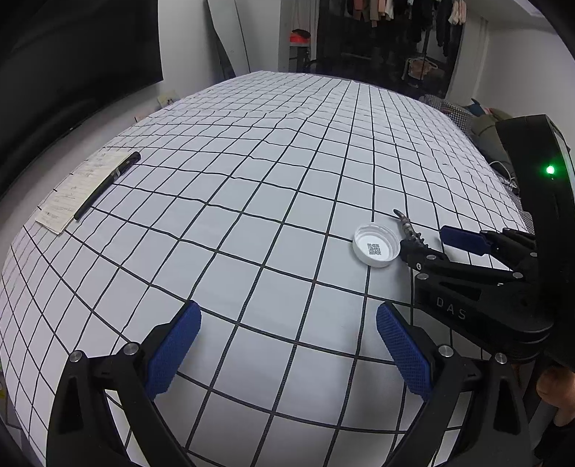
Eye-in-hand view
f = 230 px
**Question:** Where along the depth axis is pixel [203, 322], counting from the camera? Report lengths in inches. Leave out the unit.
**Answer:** 5.2

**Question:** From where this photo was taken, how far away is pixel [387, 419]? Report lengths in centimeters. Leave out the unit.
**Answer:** 9.1

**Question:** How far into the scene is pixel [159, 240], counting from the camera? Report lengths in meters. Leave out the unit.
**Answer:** 0.176

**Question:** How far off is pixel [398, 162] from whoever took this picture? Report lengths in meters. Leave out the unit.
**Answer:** 0.286

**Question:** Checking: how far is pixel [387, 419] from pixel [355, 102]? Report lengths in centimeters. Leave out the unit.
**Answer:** 62.7

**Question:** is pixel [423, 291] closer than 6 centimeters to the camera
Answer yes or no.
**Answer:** No

